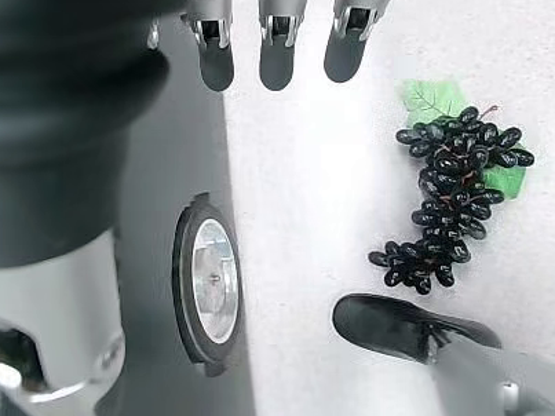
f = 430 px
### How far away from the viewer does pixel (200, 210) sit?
51.5 centimetres

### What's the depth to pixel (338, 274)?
60.8 centimetres

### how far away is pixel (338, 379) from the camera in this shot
58.6 centimetres

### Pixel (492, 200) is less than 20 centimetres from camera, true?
no

